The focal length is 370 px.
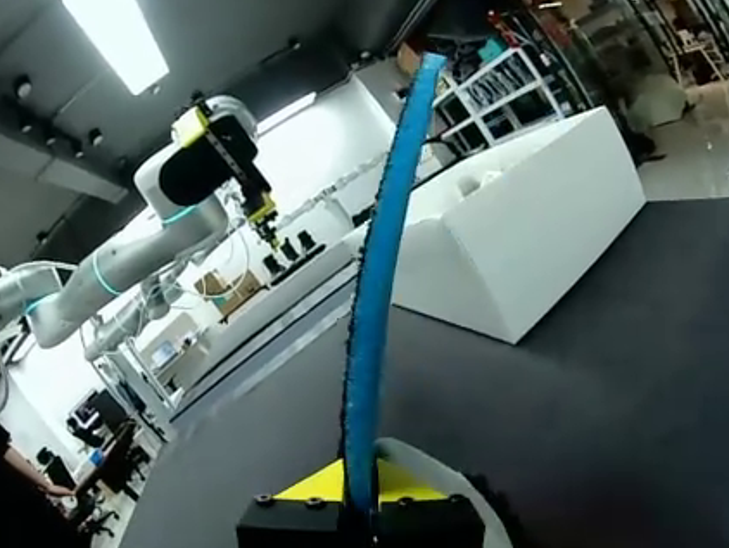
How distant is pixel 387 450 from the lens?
0.109 meters

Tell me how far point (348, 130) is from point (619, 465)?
192.00 inches

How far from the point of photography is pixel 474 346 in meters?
0.363

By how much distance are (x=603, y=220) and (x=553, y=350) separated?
7.26 inches

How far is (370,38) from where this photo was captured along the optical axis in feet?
13.490

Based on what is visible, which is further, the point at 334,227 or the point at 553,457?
the point at 334,227

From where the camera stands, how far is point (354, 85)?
460.1 centimetres

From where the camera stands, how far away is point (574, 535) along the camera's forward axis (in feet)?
0.422

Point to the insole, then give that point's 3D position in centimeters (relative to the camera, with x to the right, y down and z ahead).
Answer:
(380,267), at (0.4, -0.2, 8.3)

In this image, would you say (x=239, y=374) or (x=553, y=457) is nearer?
(x=553, y=457)

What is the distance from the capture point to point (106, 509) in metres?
2.756

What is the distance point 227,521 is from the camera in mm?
325

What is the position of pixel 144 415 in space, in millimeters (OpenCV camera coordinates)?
(-1298, 780, 1719)

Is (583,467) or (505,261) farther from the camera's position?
(505,261)

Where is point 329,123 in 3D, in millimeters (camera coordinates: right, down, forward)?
(-459, -2012, 4528)

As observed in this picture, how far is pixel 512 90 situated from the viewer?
9.583ft

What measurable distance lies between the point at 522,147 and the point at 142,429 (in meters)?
2.407

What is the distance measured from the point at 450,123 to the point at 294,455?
4.907 metres
